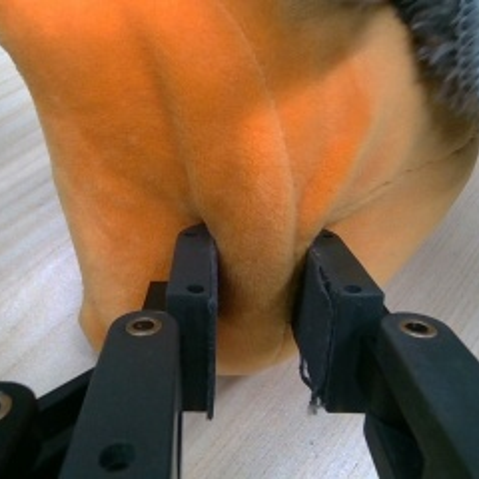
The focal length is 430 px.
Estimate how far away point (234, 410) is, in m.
0.141
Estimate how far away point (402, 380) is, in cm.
6.3
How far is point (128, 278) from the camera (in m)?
0.107
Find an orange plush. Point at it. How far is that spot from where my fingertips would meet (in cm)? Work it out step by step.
Where the fingertips would meet: at (254, 268), depth ≈ 11.4 cm
Orange plush: at (242, 116), depth ≈ 7.9 cm
Ahead = object depth − fingertip depth = 7.9 − 11.4 = -3.5 cm
Right of the fingertips ≈ -0.5 cm
Down from the fingertips ≈ -3.0 cm
Straight-line distance = √(ahead² + right² + down²) = √((-3.5)² + (-0.5)² + (-3.0)²) = 4.6 cm
